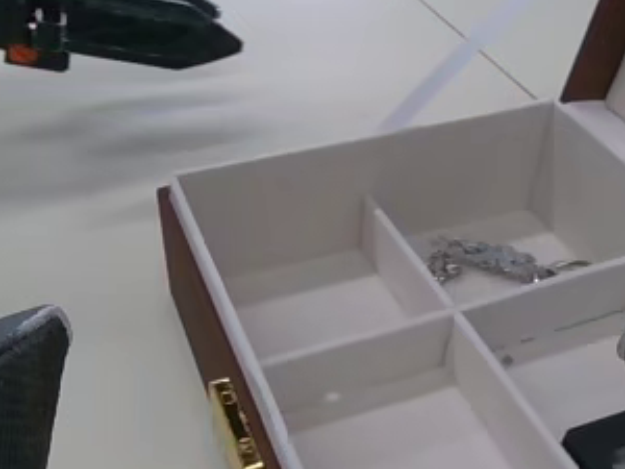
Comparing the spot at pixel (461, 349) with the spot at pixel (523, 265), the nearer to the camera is the spot at pixel (461, 349).
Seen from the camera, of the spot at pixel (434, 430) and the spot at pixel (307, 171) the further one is the spot at pixel (307, 171).
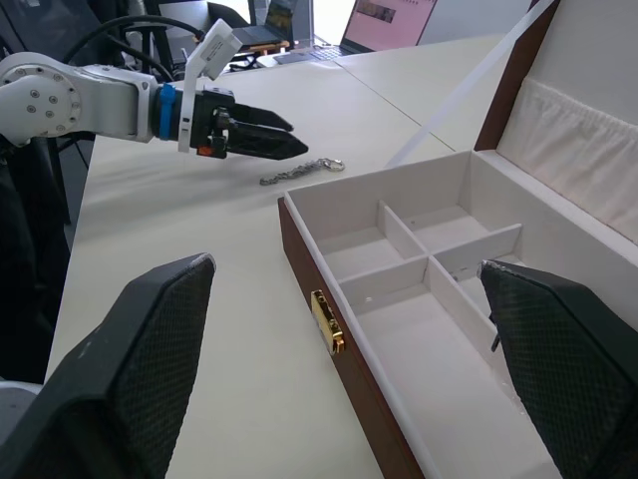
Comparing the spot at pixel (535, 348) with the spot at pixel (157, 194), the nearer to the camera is the spot at pixel (535, 348).
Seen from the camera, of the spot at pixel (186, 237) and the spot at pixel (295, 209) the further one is the spot at pixel (186, 237).
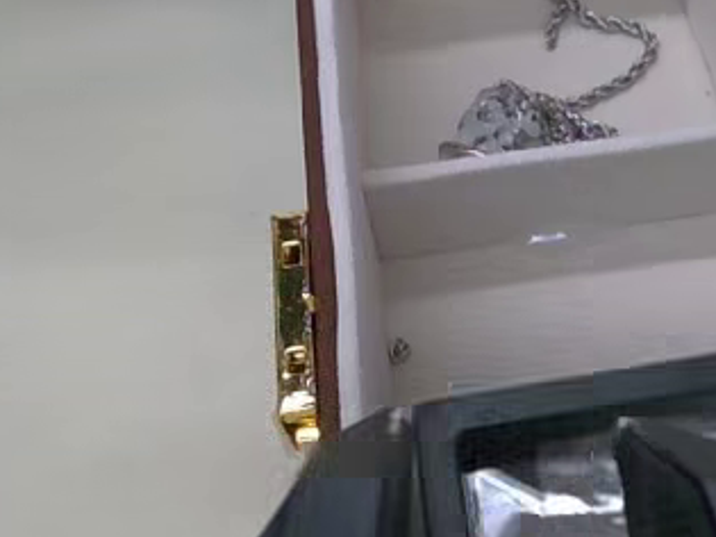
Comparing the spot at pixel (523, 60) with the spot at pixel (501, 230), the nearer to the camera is the spot at pixel (501, 230).
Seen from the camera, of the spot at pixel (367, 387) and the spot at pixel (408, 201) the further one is the spot at pixel (408, 201).
